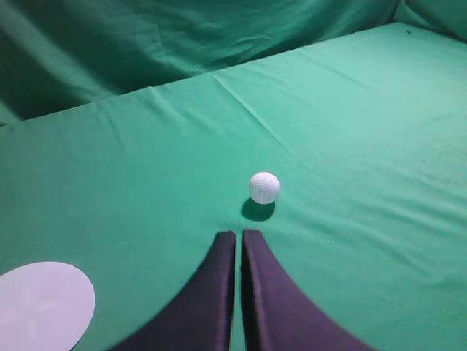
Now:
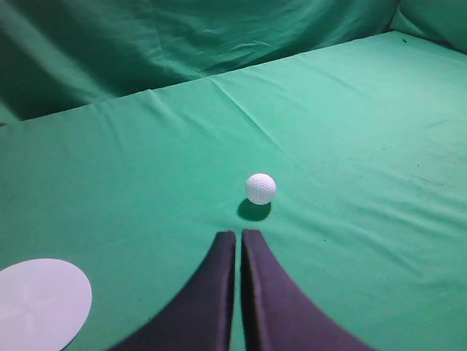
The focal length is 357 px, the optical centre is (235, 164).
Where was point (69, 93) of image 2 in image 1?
[69, 91]
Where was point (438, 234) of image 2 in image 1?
[445, 232]
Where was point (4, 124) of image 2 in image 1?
[4, 124]
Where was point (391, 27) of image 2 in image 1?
[394, 18]
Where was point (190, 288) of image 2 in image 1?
on the gripper
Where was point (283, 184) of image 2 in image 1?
[287, 183]
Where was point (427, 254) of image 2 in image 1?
[434, 253]
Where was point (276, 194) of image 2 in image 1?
[280, 193]
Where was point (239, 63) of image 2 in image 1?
[241, 58]
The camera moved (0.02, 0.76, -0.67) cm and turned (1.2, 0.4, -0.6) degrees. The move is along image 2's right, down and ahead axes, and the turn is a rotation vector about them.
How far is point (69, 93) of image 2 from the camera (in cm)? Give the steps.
Match in image 1: (69, 91)
Lens distortion: small
Corrected for the turn = (69, 91) rotated by (-1.2, -0.4, 0.6) degrees = (67, 97)
Shift in y = 97 − 93 = 4 px, too small to triangulate
Estimated depth ≈ 58.9 cm
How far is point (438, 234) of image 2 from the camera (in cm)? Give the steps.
Match in image 1: (445, 232)
Lens distortion: small
Corrected for the turn = (445, 232) rotated by (-1.2, -0.4, 0.6) degrees = (442, 242)
Shift in y = 242 − 234 = 8 px, too small to triangulate
Estimated depth ≈ 40.3 cm
